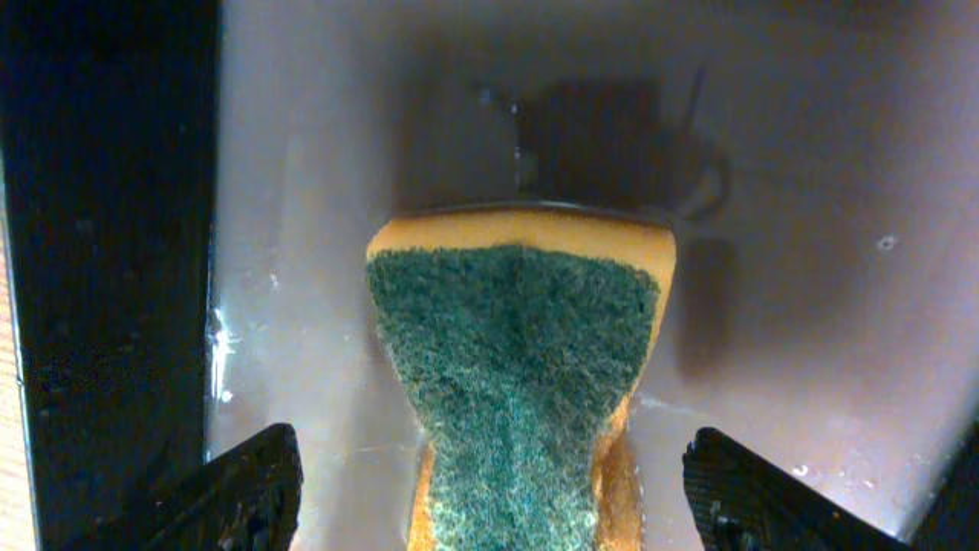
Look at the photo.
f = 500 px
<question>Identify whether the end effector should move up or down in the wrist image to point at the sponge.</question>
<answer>Up.</answer>
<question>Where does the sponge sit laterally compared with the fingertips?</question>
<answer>0.6cm to the right.</answer>
